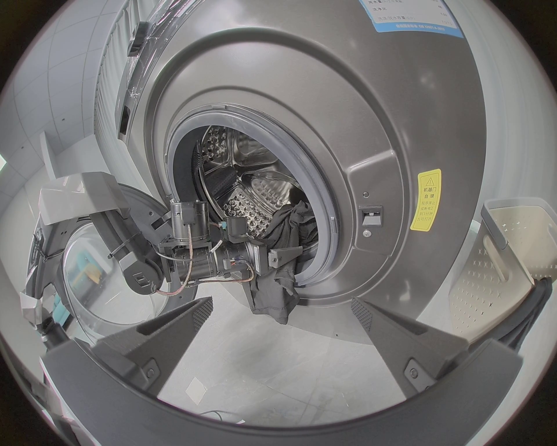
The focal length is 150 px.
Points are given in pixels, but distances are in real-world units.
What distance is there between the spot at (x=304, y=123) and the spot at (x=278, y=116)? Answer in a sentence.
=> Going straight from the spot at (x=304, y=123) to the spot at (x=278, y=116) covers 0.023 m.
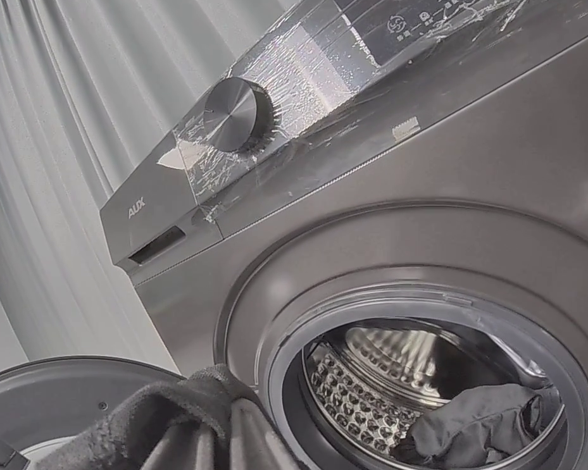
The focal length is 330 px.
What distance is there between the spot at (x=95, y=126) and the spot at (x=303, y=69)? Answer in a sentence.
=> Going straight from the spot at (x=95, y=126) to the spot at (x=303, y=69) covers 1.254 m.
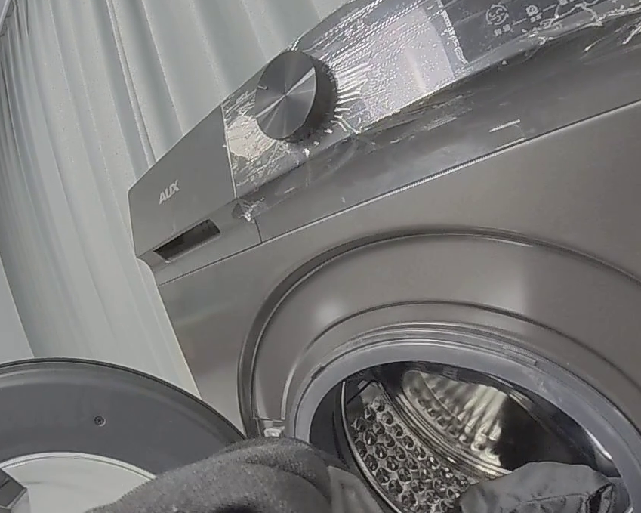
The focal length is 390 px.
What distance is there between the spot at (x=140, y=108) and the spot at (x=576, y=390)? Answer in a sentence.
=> Going straight from the spot at (x=140, y=108) to the spot at (x=576, y=390) covers 1.418 m.
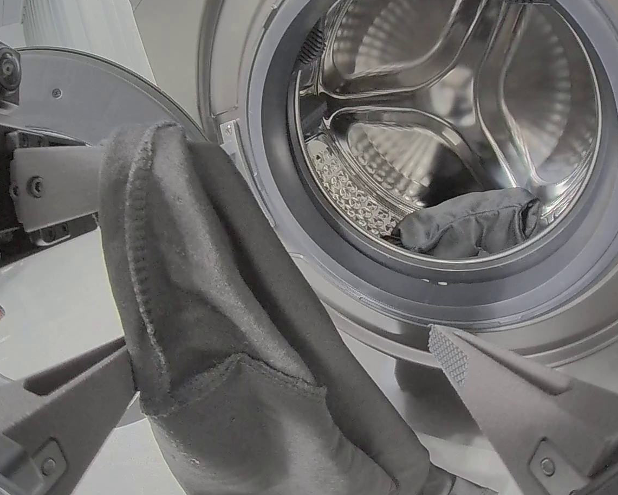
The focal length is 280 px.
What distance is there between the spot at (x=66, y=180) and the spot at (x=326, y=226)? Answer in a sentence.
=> Going straight from the spot at (x=66, y=180) to the spot at (x=326, y=226) covers 0.281 m.
